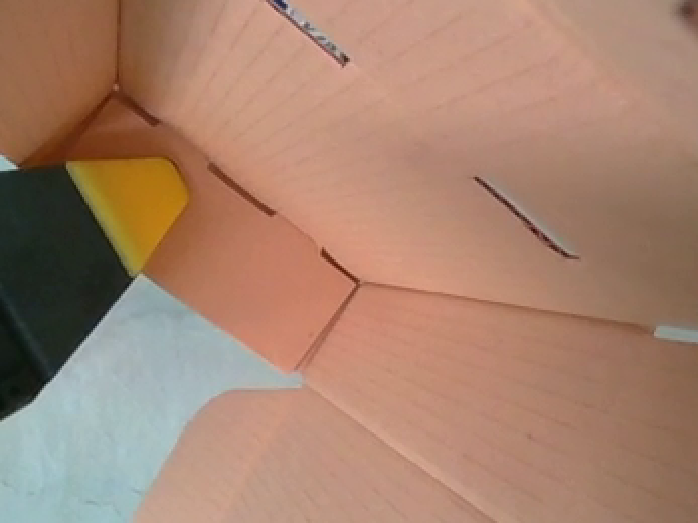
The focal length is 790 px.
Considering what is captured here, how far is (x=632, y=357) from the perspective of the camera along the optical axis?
12.4 cm

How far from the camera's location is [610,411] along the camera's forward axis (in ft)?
0.401

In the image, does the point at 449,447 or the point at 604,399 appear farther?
the point at 449,447

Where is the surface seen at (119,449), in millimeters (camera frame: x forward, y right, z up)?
(469, -138, -113)

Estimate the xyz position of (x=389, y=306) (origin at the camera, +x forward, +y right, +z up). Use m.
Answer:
(0.226, 0.011, -0.013)

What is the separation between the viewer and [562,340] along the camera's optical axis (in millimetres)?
145

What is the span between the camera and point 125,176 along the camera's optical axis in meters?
0.220

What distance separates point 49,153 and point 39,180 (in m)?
0.021

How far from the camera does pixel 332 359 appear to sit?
0.792ft

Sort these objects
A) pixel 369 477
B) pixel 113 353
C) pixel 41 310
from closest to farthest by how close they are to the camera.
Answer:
pixel 369 477 < pixel 41 310 < pixel 113 353

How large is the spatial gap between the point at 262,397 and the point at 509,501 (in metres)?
0.142

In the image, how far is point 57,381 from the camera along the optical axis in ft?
1.776

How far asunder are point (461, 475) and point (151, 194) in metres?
0.123

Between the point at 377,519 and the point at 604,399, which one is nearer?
the point at 604,399

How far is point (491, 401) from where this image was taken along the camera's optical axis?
15.6cm

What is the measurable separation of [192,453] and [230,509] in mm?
55

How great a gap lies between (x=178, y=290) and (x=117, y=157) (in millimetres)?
44

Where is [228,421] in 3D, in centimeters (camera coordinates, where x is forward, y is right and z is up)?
(27.2, -4.2, -5.5)

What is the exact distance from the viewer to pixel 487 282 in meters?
0.164

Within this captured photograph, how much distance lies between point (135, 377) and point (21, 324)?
0.285 m

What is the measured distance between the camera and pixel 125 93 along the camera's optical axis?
230 millimetres

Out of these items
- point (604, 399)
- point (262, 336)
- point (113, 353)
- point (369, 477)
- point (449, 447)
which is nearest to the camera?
point (604, 399)

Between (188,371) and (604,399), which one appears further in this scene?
(188,371)
